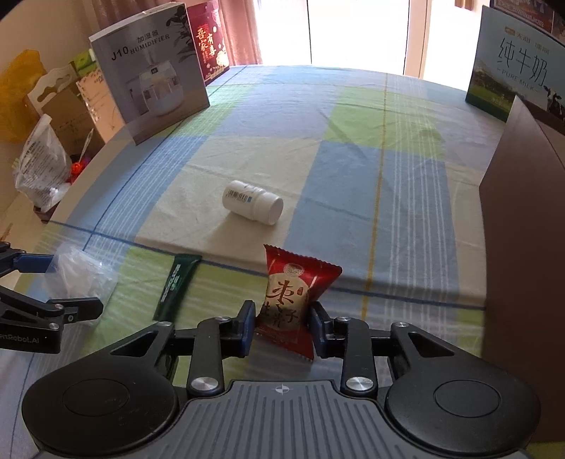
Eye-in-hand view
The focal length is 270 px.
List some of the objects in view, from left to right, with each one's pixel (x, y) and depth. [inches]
humidifier box: [148, 60], 9.8 in
red gift box: [209, 25], 13.4 in
white plastic bottle: [251, 202], 8.0 in

